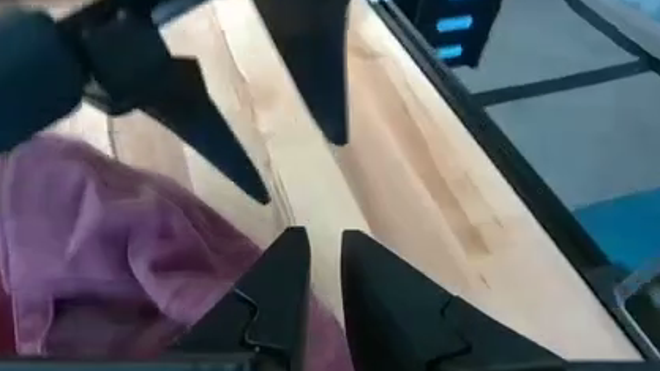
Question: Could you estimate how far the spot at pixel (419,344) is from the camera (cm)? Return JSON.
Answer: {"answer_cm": 6.5}

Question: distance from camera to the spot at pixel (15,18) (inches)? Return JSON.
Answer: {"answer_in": 5.2}

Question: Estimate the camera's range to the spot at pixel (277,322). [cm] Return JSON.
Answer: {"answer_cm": 6.6}

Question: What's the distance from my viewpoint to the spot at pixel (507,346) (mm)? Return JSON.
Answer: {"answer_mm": 63}

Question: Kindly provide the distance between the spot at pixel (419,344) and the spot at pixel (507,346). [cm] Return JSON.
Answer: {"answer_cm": 1.0}

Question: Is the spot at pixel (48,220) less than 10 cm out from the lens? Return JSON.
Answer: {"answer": false}

